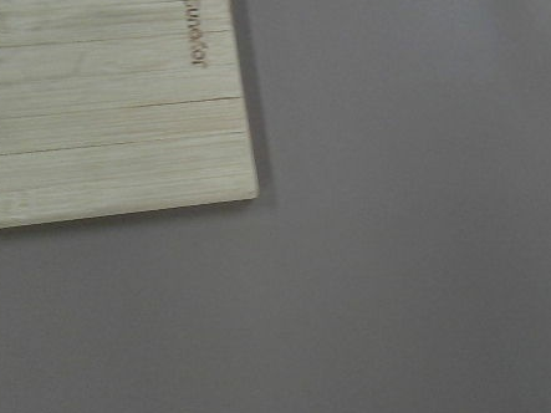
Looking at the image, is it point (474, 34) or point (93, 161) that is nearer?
point (93, 161)

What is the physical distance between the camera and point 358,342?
0.374m

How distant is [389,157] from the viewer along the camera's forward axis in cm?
39.0

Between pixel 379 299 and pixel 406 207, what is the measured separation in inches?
2.54

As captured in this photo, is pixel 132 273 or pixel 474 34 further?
pixel 474 34

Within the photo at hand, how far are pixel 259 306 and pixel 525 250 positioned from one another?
7.30 inches

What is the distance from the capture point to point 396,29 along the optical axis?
15.82 inches

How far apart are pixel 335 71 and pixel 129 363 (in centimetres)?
23.4

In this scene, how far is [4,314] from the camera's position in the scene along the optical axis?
370 mm

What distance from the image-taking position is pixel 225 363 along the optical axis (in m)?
0.370

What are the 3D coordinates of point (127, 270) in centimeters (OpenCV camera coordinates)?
(-9.4, 4.1, 37.6)

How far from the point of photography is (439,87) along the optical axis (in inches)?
15.65

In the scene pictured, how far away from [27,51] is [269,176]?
168mm

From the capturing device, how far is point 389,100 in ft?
1.296

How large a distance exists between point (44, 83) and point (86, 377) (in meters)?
0.185

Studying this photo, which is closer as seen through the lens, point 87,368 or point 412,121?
point 87,368

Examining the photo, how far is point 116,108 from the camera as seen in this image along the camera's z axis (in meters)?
0.374

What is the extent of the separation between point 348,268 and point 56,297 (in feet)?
0.611

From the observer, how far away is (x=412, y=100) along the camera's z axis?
0.396m

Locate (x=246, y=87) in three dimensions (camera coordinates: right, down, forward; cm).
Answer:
(-1.9, -7.9, 39.3)

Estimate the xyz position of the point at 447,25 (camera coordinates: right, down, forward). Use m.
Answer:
(0.121, -0.128, 0.403)
